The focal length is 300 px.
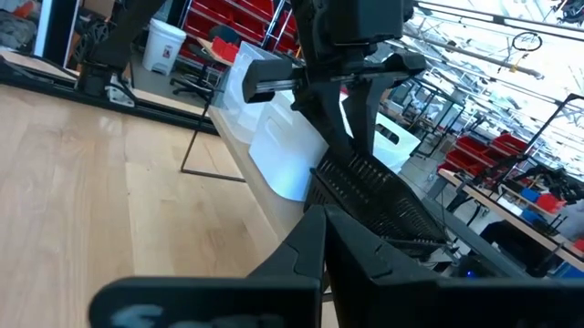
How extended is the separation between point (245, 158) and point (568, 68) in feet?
16.138

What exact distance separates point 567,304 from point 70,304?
0.368 metres

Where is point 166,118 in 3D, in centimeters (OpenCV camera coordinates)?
(-30.2, -11.0, 70.3)

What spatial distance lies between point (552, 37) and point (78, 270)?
16.685ft

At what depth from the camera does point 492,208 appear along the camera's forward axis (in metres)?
2.365

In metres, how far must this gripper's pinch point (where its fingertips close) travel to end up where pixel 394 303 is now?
0.062

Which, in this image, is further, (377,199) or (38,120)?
(38,120)

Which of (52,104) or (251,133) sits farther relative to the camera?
(52,104)

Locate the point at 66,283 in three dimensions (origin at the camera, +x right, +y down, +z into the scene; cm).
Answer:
(-22.9, 12.1, 29.5)

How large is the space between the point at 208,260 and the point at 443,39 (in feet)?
16.568

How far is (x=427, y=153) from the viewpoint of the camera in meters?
3.982

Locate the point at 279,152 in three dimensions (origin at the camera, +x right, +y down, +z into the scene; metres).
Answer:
(-0.015, -0.015, 0.354)

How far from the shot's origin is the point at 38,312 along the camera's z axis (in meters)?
0.264

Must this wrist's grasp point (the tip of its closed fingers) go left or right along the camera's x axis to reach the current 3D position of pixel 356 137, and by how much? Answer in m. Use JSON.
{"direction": "right", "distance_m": 0.054}

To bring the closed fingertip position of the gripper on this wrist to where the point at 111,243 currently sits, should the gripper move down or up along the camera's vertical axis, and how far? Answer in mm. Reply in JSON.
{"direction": "down", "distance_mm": 79}

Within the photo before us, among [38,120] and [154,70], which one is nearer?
[38,120]

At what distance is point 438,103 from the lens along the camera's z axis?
4.104 metres

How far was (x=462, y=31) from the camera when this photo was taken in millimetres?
4244

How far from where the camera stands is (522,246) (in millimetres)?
2419

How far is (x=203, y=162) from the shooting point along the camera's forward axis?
63.5cm

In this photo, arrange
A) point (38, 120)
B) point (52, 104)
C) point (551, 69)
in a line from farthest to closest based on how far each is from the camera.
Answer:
point (551, 69) > point (52, 104) > point (38, 120)

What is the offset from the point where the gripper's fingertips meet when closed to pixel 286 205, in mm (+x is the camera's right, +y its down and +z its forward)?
(-17, 29, 232)

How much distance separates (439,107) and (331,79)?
439.5 centimetres

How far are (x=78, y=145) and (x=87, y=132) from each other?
51 mm

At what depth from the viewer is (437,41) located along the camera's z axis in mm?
4418

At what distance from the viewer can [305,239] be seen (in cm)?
7.4

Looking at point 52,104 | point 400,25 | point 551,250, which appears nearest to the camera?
point 400,25
